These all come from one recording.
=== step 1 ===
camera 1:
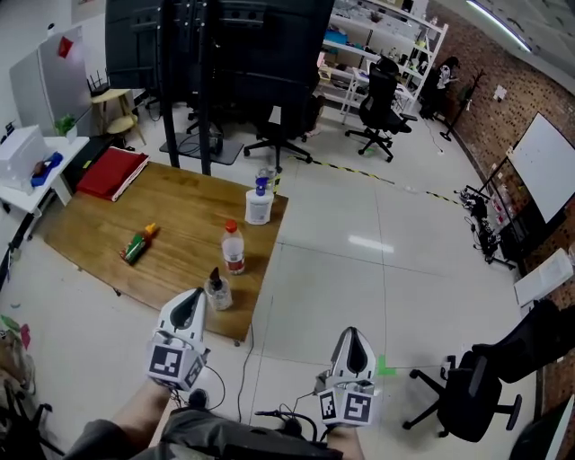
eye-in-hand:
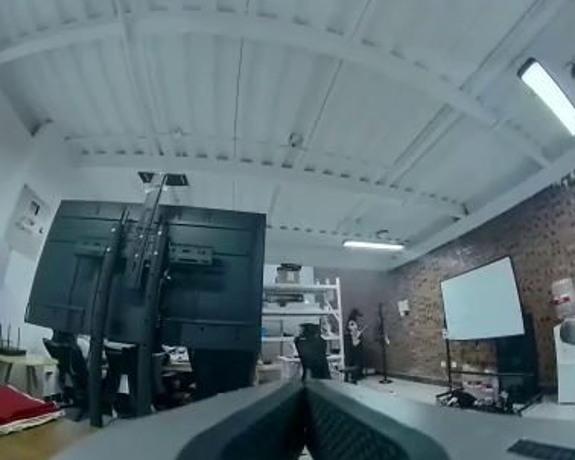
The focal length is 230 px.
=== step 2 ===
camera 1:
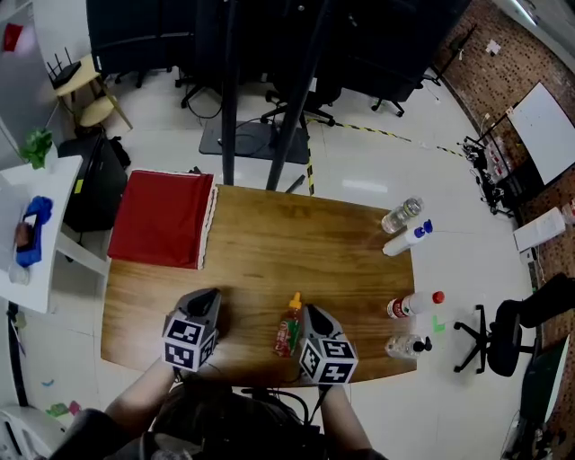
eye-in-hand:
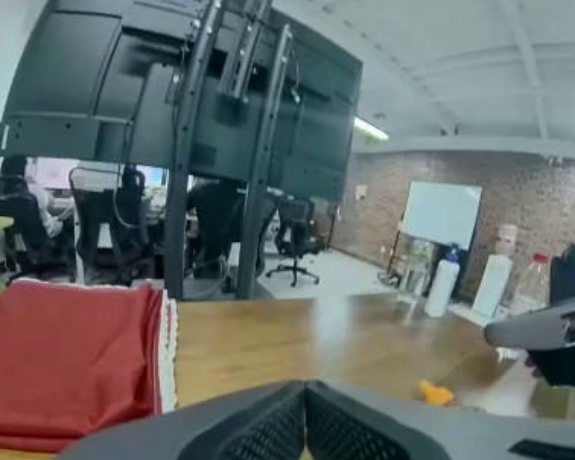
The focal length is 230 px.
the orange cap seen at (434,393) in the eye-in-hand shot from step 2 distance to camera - 0.2 m
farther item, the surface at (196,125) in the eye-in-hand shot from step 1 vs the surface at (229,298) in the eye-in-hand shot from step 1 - The surface at (196,125) in the eye-in-hand shot from step 1
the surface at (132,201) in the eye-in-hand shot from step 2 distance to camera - 1.5 m
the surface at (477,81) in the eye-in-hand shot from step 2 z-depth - 2.2 m
